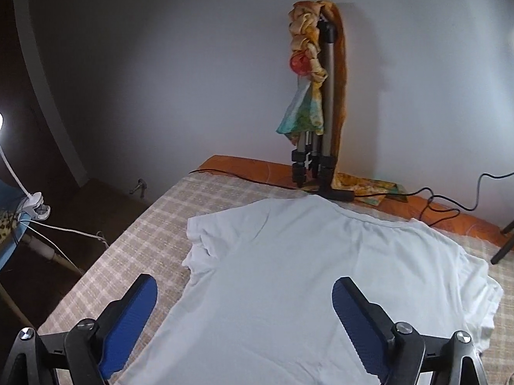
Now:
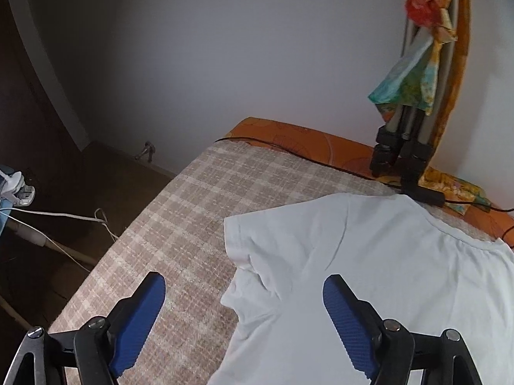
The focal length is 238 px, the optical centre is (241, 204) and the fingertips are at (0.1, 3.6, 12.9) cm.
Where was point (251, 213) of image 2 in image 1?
[206, 215]
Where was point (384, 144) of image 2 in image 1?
[298, 161]
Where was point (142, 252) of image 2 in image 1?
[135, 243]
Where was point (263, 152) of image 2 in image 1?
[220, 178]
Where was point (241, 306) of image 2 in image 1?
[193, 265]
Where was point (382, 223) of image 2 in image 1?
[295, 214]
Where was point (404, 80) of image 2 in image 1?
[298, 114]
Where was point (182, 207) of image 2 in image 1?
[162, 215]
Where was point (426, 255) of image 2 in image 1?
[331, 233]
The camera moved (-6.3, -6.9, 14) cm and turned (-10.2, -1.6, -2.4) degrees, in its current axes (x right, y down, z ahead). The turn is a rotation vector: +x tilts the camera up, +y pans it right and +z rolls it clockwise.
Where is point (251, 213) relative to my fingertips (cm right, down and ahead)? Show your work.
Same point in image 1: (206, 215)
Lens distortion: small
Corrected for the turn = (206, 215) rotated by (10.2, 1.6, 2.4) degrees = (213, 171)
Parallax in y = 171 - 213 = -42 px
Pixels from centre = 171 - 204 = -33 px
Depth = (focal length * move down - pixels from centre * move ahead) / parallax = (238 * (-6.9) - (-33) * 14) / (-42) = (-1642.2 - (-462)) / (-42) = -1180.2 / (-42) = 28.1 cm
Right of the camera = (x - centre x) * depth / focal length = (251 - 241) * 28.1 / 238 = 1.2 cm
Down from the camera = (y - centre y) * depth / focal length = (213 - 204) * 28.1 / 238 = 1.1 cm
From the fingertips = (right, down, depth) - fingertips = (1.2, 1.1, 28.1) - (0.1, 3.6, 12.9) = (1.1, -2.5, 15.2) cm
Between the fingers? no
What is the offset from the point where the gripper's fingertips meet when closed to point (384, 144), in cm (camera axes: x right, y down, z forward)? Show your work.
Same point in image 1: (298, 161)
Lens distortion: too large to triangulate
Depth ~ 25.4 cm
Right of the camera ~ 18.0 cm
Down from the camera ~ -7.6 cm
From the fingertips = (right, down, depth) - fingertips = (18.0, -7.6, 25.4) - (0.1, 3.6, 12.9) = (17.9, -11.2, 12.5) cm
Between the fingers? no
